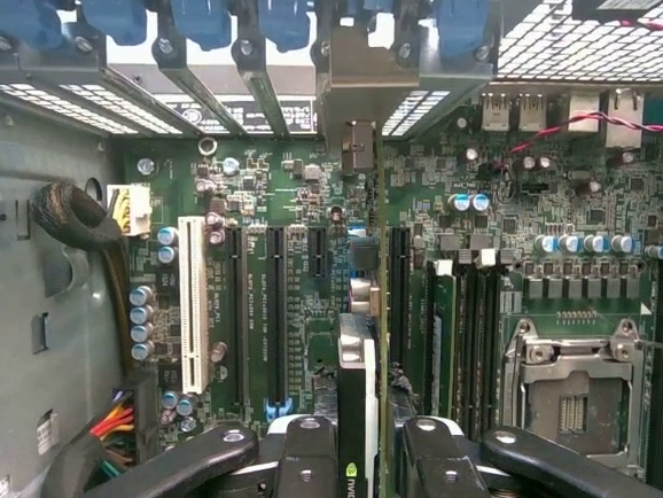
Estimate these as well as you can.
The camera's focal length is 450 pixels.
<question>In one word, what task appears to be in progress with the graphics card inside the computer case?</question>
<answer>Installation</answer>
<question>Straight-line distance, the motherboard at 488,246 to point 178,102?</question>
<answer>approx. 15.9 centimeters</answer>
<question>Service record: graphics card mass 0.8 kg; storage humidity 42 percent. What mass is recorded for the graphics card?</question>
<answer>The recorded mass of the graphics card is 0.8 kg.</answer>
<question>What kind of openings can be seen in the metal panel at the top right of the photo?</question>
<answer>The metal panel has a repeating mesh of small ventilation holes.</answer>
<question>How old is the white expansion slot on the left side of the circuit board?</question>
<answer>The age of the white expansion slot cannot be determined from the photo.</answer>
